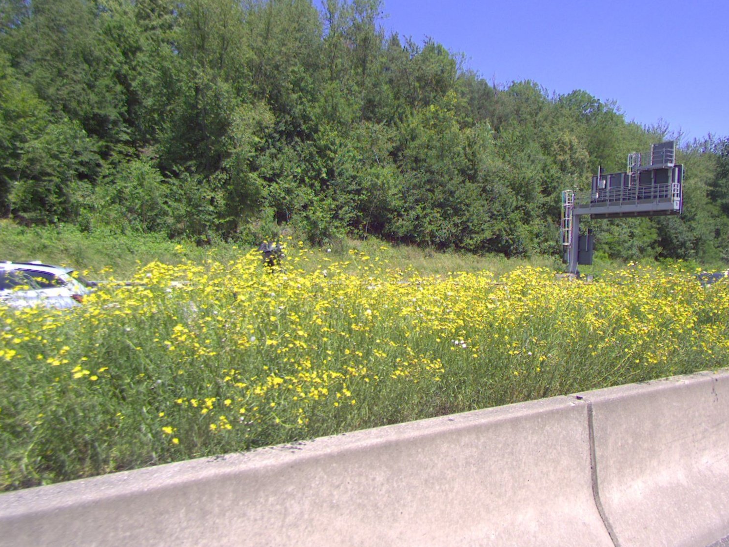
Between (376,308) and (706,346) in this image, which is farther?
(706,346)

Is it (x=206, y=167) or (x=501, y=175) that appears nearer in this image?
(x=206, y=167)

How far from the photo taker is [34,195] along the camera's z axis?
2714cm

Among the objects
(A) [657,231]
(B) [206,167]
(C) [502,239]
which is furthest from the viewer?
(A) [657,231]

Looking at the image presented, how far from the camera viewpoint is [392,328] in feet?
8.64

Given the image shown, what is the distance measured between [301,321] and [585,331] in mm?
1752

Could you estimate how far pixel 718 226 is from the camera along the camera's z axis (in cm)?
7346

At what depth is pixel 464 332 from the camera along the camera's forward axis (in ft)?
9.36

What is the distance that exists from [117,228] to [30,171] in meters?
6.83

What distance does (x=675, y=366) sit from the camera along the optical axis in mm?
3255

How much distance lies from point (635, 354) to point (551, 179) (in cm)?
5298

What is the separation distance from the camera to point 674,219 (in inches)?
2445

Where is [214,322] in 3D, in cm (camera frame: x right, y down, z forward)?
(-82, 25, 261)

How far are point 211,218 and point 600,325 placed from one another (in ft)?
100

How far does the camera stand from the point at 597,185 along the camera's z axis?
129 feet

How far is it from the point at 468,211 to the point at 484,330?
38.1m

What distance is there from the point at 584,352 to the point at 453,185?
39228 millimetres

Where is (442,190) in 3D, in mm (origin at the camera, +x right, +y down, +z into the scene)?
(6877, -7106, 42659)

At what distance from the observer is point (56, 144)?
2624 centimetres

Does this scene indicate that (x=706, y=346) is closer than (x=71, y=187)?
Yes

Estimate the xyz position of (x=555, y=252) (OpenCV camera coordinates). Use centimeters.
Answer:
(1899, -205, 4791)

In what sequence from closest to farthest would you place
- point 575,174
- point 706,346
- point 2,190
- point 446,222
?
point 706,346 < point 2,190 < point 446,222 < point 575,174

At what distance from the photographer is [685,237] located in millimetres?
64935
